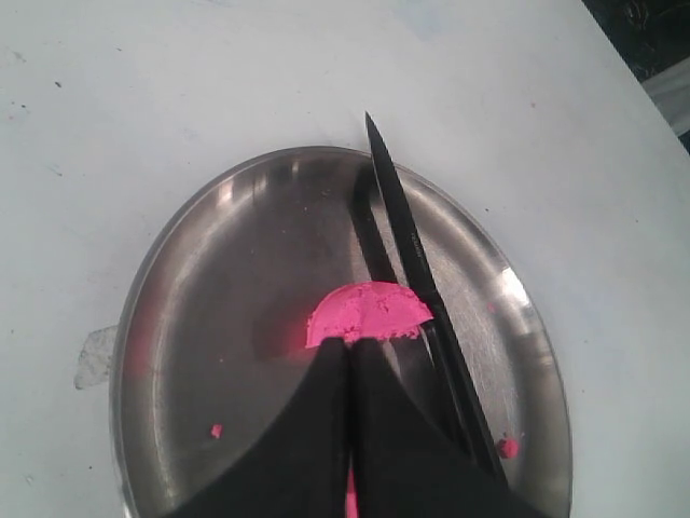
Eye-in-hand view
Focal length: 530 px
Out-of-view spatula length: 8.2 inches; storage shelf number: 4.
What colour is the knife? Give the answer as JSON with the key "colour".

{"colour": "black"}

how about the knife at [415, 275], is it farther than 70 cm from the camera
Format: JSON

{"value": false}

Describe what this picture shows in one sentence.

A dark gripper reaches over a round metal plate holding a black knife and pieces of a bright pink, crumbly material, on a pale, marked surface.

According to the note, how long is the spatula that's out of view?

The spatula is 8.2 inches long.

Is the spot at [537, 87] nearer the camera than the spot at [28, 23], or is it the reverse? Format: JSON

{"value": "spot at [28, 23]"}

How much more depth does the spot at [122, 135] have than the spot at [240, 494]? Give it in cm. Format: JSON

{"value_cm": 19.5}

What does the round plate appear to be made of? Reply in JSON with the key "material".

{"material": "metal"}

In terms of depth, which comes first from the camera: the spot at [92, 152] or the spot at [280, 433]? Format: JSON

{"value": "spot at [280, 433]"}

